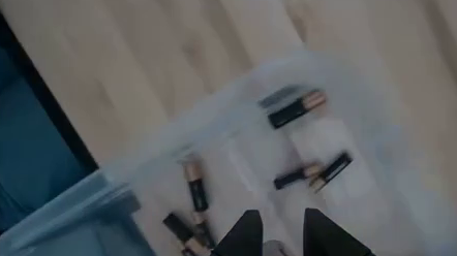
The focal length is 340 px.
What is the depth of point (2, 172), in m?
0.582
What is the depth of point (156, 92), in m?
0.308
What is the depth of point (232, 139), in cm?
30.3
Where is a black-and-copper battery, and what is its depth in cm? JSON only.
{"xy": [312, 99], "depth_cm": 26.8}
